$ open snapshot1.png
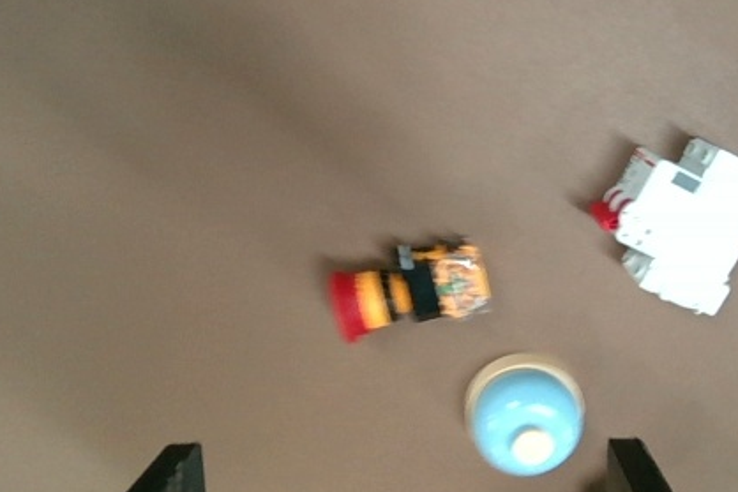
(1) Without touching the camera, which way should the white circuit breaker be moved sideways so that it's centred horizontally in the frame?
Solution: Left
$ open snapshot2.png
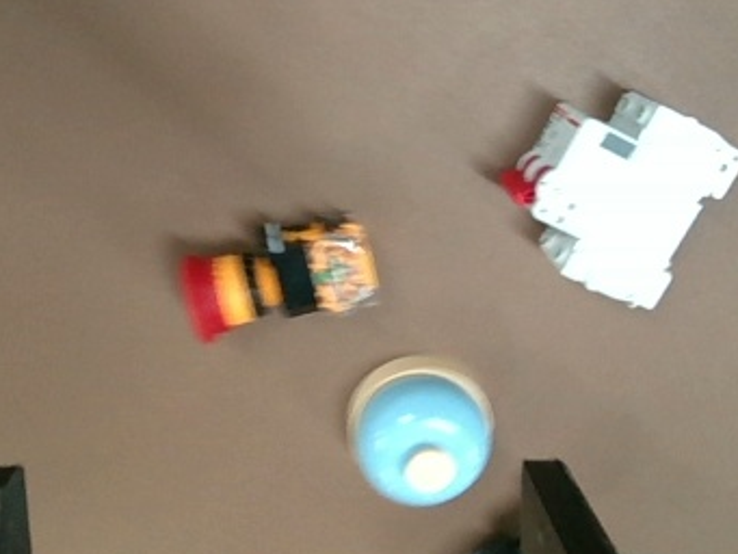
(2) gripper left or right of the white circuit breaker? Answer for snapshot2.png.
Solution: Left
